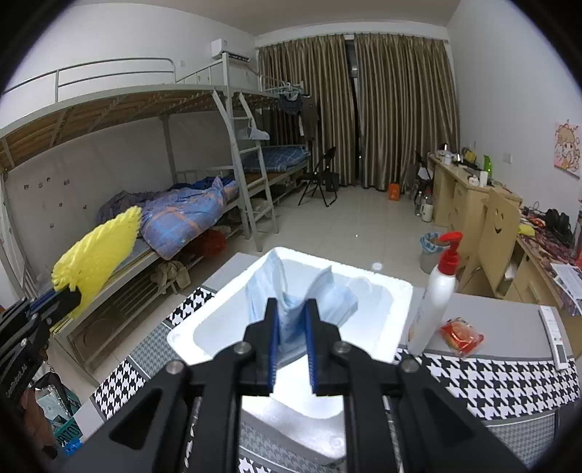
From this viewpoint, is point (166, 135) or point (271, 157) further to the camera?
point (271, 157)

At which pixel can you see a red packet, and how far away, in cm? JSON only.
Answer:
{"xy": [462, 334], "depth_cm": 27.0}

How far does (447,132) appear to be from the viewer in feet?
8.104

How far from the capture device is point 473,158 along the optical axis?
1.857 metres

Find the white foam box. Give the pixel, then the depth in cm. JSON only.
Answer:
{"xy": [382, 291], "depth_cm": 20.8}

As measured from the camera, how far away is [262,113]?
3.528 m

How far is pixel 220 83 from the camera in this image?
8.169 ft

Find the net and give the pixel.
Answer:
(98,254)

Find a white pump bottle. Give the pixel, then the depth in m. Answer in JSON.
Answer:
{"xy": [436, 291], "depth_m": 0.231}

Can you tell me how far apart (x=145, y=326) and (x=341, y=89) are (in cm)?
391.9

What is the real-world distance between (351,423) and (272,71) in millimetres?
4388

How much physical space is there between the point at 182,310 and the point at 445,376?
1.635 ft

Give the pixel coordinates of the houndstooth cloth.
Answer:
(490,378)

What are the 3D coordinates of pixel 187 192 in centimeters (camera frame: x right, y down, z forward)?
(-81.6, -43.4, 157.9)

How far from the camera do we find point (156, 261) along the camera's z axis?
156.1 centimetres

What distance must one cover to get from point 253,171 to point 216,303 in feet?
9.626

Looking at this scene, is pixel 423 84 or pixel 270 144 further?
pixel 270 144

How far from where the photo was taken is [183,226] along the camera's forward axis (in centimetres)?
124.8

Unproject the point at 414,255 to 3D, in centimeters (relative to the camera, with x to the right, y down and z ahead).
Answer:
(110.4, 7.1, 178.2)

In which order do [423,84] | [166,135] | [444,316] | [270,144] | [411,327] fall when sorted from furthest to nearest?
[270,144]
[423,84]
[166,135]
[444,316]
[411,327]

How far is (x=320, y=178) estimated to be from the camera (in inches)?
119.62

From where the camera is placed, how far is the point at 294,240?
217.0cm
